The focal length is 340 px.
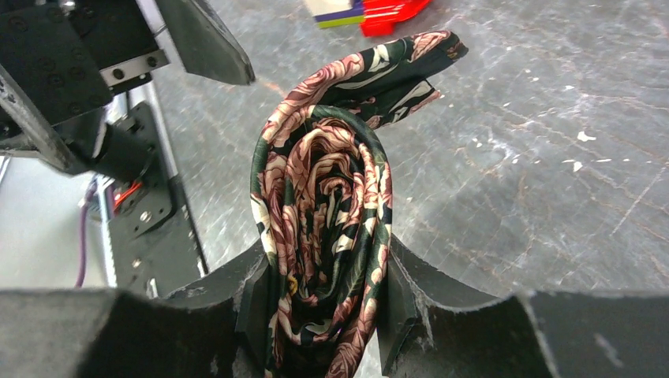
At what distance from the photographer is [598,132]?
259 mm

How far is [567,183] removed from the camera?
255 millimetres

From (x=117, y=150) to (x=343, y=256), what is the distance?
15.03 inches

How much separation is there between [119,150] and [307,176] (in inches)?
14.43

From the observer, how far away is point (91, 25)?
18.1 cm

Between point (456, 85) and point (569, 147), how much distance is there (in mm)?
109

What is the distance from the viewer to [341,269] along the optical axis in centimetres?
10.7

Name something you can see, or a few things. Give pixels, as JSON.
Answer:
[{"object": "dark floral tie", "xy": [327, 204]}]

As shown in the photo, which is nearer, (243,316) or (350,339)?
(243,316)

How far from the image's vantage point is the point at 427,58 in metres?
0.126

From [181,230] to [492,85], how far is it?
0.352m

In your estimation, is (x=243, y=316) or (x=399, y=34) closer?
(x=243, y=316)

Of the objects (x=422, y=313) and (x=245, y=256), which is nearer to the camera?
(x=422, y=313)

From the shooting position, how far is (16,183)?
21.68 inches

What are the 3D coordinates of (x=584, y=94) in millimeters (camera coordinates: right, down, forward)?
(202, -77, 271)

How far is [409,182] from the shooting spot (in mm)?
303

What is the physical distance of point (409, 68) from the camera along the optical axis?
124 millimetres

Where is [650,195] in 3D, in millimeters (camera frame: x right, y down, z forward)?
(220, 4, 234)
